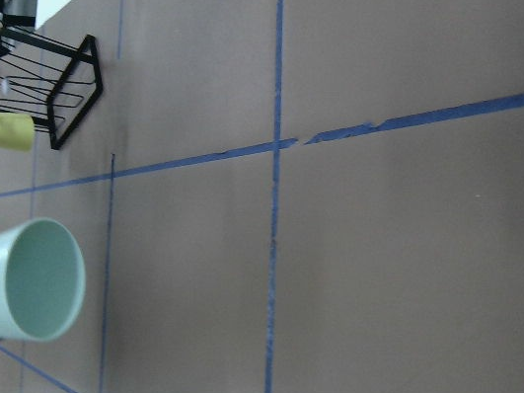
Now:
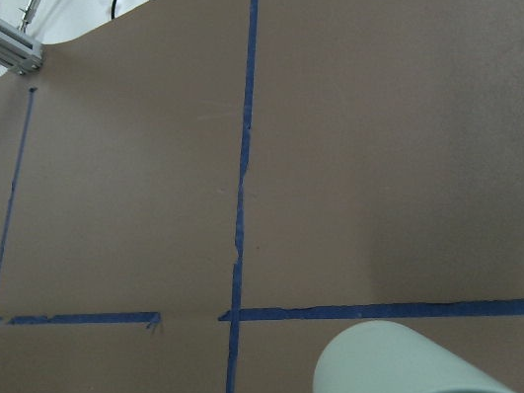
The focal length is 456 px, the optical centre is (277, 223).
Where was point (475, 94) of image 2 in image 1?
out of view
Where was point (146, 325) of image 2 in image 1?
out of view
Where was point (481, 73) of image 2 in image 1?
out of view
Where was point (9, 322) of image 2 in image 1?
[310, 141]
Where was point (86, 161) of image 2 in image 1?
out of view
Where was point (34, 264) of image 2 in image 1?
[336, 67]
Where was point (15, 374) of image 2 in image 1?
[333, 196]
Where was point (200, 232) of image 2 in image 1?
out of view
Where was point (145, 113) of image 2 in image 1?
out of view
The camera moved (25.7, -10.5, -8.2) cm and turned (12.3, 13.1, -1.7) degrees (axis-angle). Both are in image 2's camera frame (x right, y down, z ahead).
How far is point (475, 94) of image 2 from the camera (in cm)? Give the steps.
Same point in image 1: out of view, so can't triangulate
Estimated depth ≈ 33.4 cm
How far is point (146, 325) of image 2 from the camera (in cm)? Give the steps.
Same point in image 1: out of view, so can't triangulate
Estimated depth ≈ 44.4 cm
